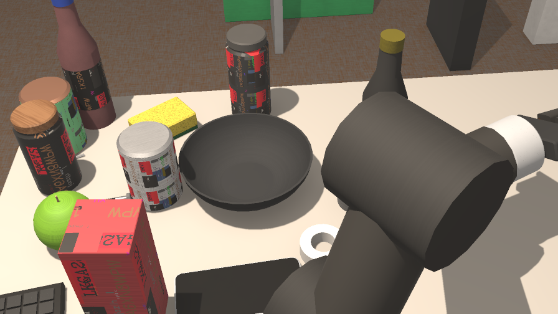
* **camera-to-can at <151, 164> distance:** 760 mm
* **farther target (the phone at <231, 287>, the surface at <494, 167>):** the phone at <231, 287>
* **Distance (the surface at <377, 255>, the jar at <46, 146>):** 515 mm
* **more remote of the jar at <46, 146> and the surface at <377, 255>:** the jar at <46, 146>
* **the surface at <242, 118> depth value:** 895 mm
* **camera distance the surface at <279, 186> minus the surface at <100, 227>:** 274 mm
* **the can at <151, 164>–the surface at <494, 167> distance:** 472 mm
